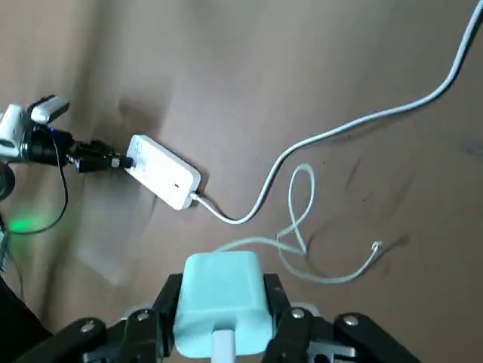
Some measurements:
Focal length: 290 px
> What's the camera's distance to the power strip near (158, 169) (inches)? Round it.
I'd estimate 24 inches.
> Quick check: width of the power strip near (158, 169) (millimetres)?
roughly 94 millimetres
